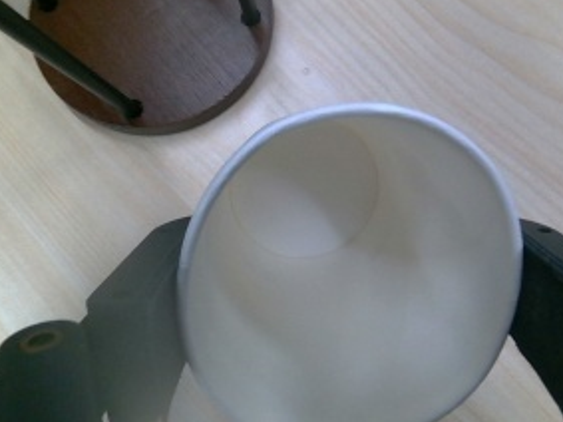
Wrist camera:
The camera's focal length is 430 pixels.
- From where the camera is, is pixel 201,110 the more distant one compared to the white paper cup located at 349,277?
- Yes.
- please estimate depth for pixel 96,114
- 0.19 meters or so.
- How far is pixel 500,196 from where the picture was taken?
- 0.08 meters, roughly.
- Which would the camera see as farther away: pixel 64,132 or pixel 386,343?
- Pixel 64,132, by depth.
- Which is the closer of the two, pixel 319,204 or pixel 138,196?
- Should be pixel 319,204.
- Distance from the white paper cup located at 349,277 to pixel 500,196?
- ~0.07 meters
